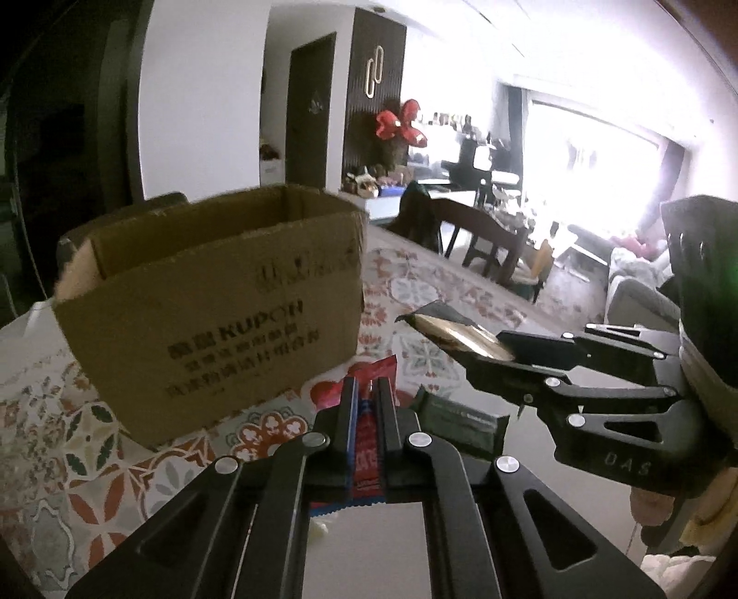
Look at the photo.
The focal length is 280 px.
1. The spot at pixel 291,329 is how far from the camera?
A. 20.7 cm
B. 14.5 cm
A. 20.7 cm
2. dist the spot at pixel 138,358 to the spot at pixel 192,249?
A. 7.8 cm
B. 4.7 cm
A. 7.8 cm
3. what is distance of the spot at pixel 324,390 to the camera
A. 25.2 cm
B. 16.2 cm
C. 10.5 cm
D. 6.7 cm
A. 25.2 cm
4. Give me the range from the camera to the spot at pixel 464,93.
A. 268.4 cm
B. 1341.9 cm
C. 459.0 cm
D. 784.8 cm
A. 268.4 cm
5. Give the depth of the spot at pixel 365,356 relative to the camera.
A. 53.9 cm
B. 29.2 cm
B. 29.2 cm
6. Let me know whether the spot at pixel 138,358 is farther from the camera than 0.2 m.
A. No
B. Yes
A. No
